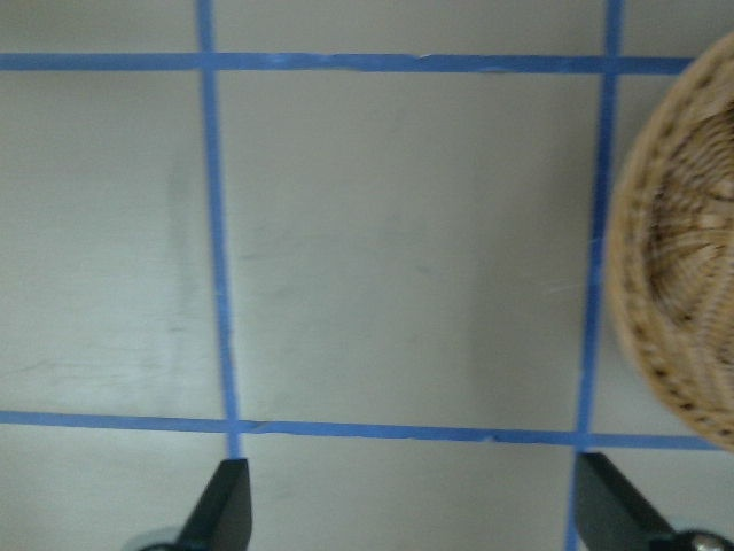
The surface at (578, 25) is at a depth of 30.3 centimetres.
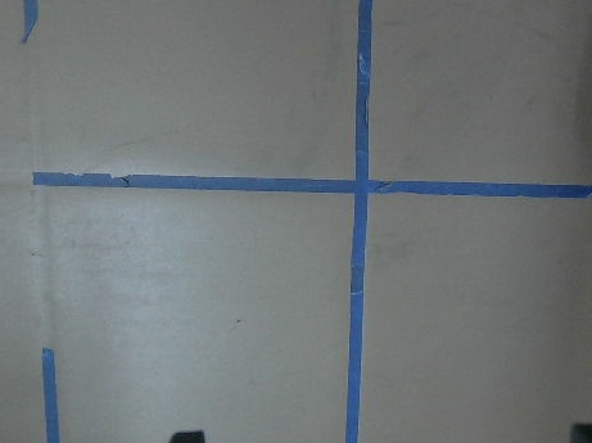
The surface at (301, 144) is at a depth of 45.1 centimetres.
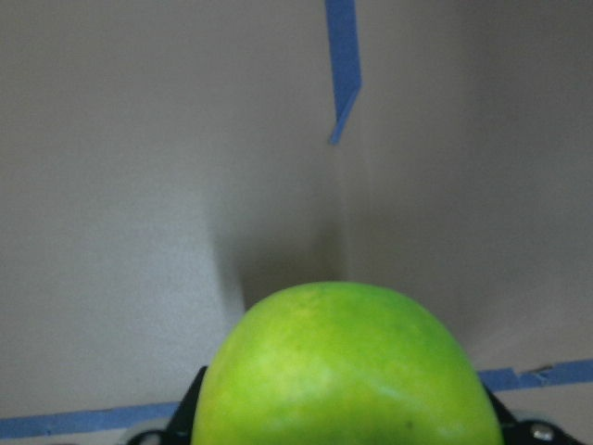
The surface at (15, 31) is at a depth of 15.2 centimetres.
